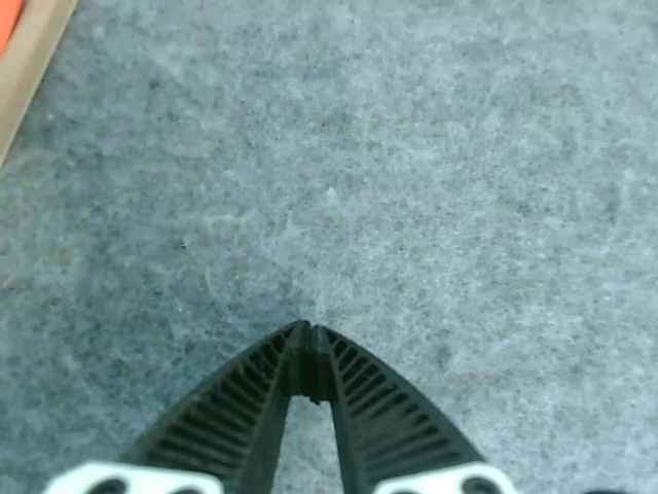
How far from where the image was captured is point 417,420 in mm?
91

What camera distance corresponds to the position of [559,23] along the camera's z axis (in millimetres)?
175

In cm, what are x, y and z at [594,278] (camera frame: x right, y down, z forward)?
(8.2, 1.0, 15.1)

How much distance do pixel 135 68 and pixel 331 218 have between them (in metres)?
0.089

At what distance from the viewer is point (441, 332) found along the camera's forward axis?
5.72 inches

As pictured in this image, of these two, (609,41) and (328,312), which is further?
(609,41)

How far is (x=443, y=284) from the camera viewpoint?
149mm

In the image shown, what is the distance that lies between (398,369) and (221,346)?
55 millimetres

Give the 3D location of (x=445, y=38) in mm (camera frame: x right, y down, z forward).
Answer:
(38, -77, 171)

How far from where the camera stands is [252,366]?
106mm

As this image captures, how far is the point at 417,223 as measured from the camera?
153 mm

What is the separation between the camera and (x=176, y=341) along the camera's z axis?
0.466ft

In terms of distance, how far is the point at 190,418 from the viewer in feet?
0.295

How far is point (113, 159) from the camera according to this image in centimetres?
15.6

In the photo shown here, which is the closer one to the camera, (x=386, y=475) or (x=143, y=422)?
(x=386, y=475)

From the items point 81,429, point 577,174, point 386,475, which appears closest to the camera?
point 386,475

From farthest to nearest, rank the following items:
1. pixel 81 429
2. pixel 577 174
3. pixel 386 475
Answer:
pixel 577 174 → pixel 81 429 → pixel 386 475

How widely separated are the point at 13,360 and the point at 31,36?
0.360 feet

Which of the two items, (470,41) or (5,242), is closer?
(5,242)

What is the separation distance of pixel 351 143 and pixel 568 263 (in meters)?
0.082

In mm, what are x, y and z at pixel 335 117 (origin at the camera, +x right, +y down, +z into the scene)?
(-2, -45, 162)

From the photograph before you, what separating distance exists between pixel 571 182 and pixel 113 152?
155mm

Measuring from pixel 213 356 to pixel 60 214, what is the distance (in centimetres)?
6.9
